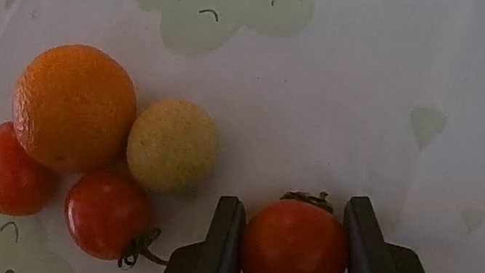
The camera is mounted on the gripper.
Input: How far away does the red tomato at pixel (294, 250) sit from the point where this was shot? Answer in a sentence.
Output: It's 10.0 centimeters away.
